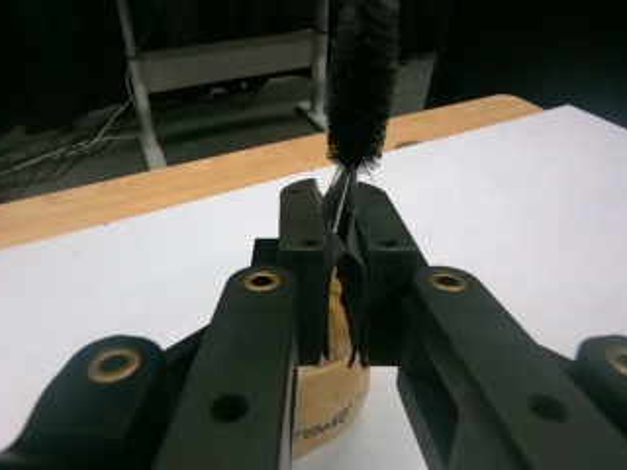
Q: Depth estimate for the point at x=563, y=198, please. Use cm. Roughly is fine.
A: ~42 centimetres
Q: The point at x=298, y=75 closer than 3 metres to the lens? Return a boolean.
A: true
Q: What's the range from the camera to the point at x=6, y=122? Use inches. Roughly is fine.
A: ~65 inches
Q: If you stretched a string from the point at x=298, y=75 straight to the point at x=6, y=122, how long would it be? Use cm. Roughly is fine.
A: ~136 centimetres
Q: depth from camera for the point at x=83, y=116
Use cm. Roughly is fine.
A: ~182 centimetres
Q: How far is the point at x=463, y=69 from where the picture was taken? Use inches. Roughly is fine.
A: ~54 inches
